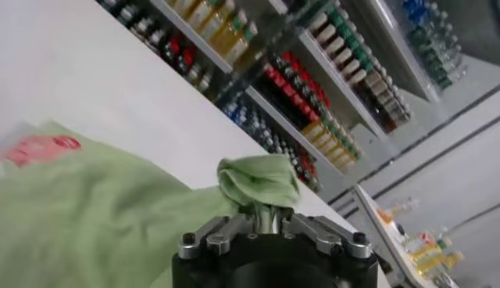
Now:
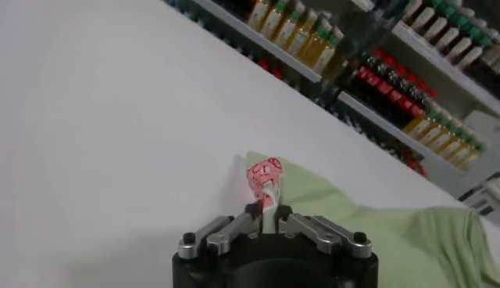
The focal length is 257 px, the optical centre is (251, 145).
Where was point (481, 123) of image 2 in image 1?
[361, 135]
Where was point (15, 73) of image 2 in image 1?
out of view
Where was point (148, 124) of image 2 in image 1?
out of view
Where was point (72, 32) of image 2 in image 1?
out of view
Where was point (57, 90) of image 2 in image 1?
out of view
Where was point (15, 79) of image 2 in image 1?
out of view
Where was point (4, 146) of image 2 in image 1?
out of view
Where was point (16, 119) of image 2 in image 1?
out of view
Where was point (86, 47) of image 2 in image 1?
out of view
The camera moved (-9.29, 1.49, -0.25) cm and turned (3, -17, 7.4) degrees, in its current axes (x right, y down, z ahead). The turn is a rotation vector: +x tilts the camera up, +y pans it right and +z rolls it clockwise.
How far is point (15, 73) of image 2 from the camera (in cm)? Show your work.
Match in image 1: out of view, so can't triangulate
Depth by eye ~ 23.5 cm
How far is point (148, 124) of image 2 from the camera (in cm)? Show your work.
Match in image 1: out of view, so can't triangulate
Depth by eye ~ 27.0 cm
